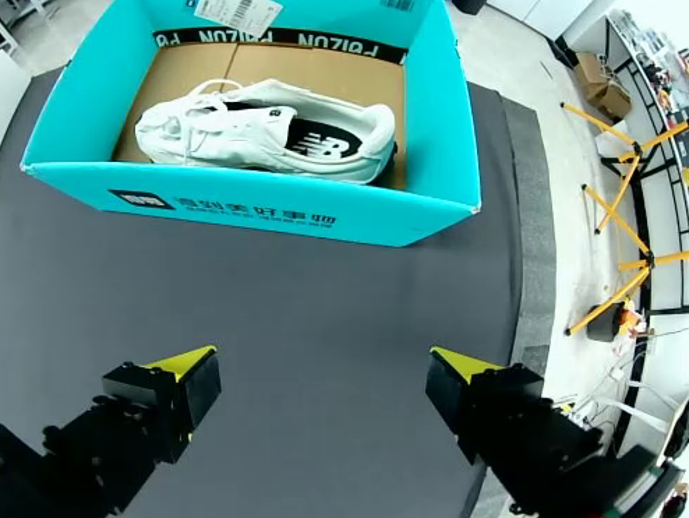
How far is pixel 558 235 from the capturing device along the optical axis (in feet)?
4.23

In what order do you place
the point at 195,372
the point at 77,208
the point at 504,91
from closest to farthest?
the point at 195,372 → the point at 77,208 → the point at 504,91

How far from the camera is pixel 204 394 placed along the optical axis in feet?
0.29

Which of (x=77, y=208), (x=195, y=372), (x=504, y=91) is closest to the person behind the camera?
(x=195, y=372)

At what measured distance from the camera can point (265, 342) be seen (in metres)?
0.30

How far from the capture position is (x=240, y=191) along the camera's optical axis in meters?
0.20

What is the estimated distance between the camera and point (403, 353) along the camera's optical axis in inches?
12.86

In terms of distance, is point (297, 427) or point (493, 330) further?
point (493, 330)

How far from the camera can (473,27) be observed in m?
1.46

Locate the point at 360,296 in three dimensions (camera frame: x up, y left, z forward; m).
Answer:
(-0.042, -0.018, 0.326)

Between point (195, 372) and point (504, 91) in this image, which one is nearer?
point (195, 372)

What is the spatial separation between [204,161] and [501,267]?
0.38 meters

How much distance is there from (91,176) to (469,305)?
425 mm

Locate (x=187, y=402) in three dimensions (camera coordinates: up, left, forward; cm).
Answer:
(-4.7, 4.9, 7.5)

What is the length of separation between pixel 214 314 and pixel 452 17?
2.30 metres

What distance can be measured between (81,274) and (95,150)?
16.3 centimetres

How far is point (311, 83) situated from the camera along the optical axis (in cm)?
34.2

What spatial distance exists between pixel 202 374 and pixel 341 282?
24.0 centimetres

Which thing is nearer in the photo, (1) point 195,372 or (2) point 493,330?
(1) point 195,372

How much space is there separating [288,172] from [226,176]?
0.298ft

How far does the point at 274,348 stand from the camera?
0.30 metres

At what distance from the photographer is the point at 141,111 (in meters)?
0.30

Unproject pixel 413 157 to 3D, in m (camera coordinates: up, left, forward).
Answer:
(0.118, -0.082, 0.321)
